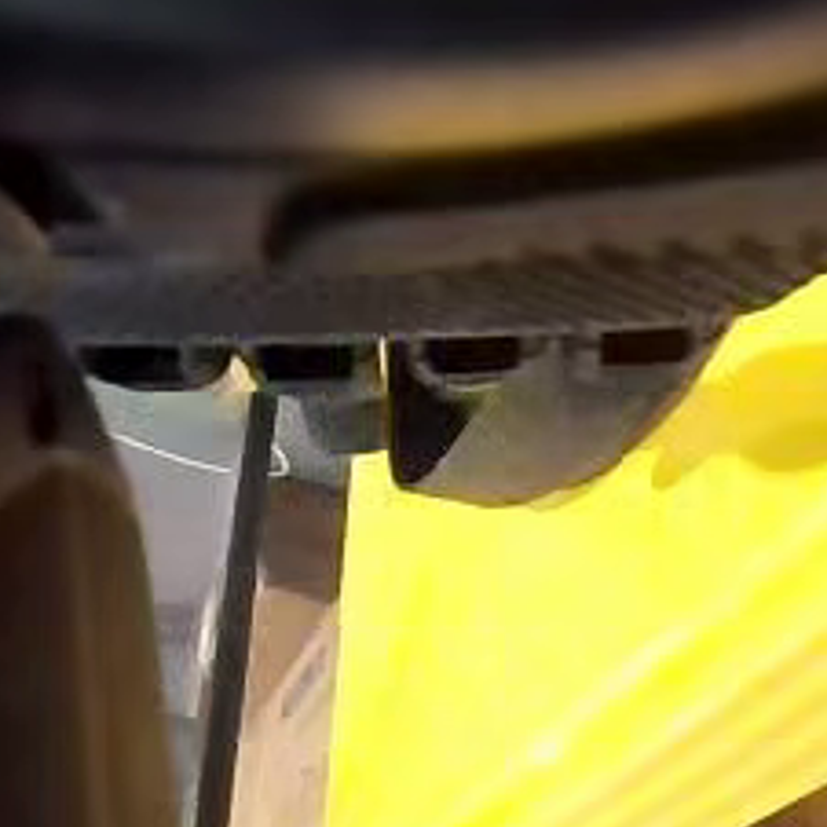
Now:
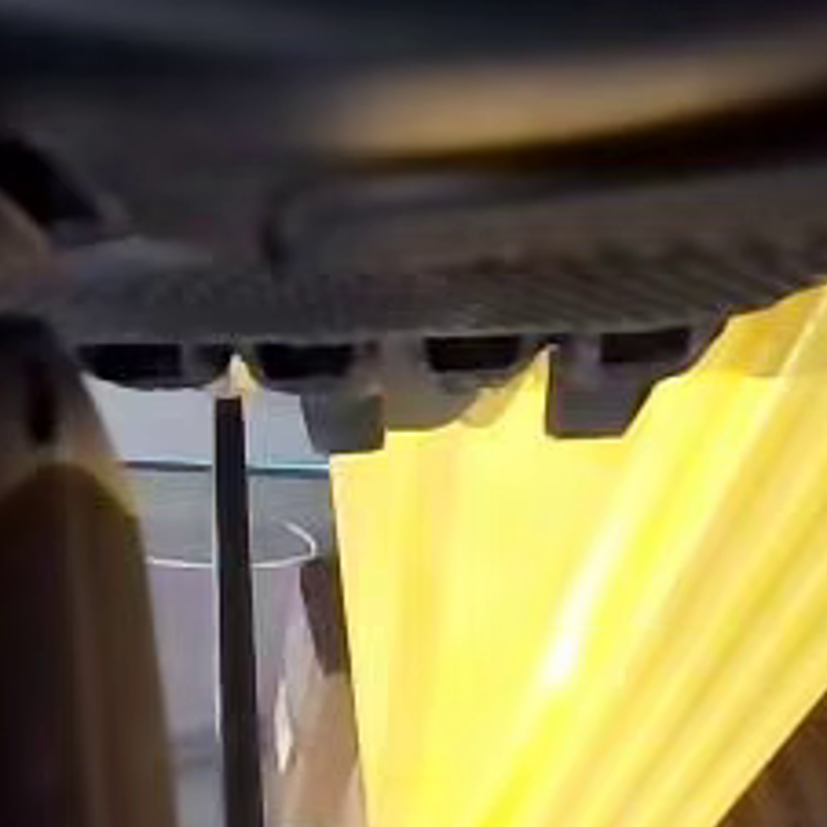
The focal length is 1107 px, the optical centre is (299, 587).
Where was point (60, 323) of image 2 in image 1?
on the gripper
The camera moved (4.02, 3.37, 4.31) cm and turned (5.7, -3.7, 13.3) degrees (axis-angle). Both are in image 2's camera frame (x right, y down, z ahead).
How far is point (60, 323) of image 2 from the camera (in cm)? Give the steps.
Same point in image 1: it moves with the camera, so can't triangulate
Estimated depth ≈ 7.4 cm
